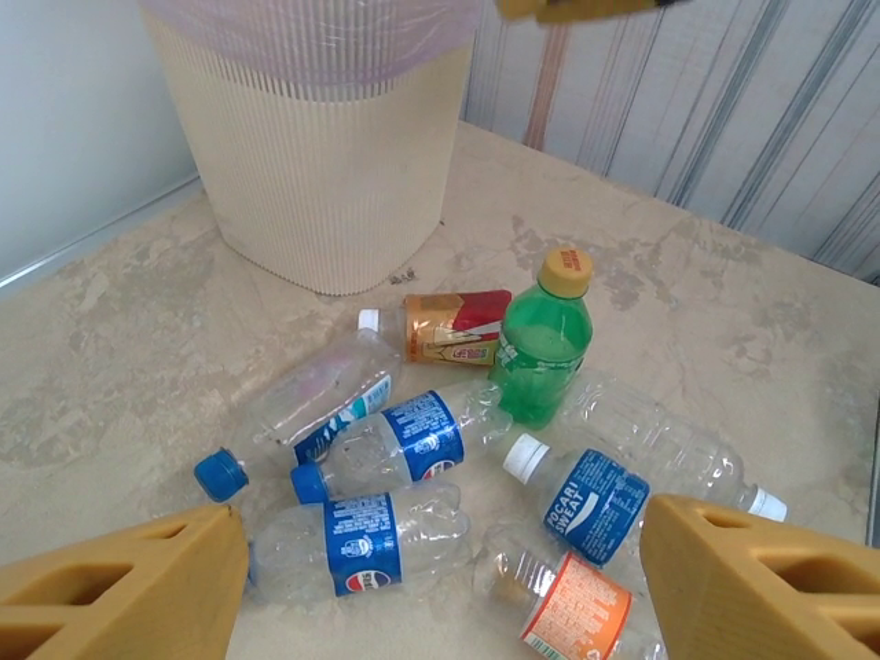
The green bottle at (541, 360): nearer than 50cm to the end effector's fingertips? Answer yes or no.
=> yes
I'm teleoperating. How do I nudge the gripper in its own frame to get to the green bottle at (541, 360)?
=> right 6.9cm / down 10.7cm / forward 24.6cm
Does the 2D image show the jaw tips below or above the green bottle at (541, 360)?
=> below
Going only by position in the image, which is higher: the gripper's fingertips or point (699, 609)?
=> the gripper's fingertips
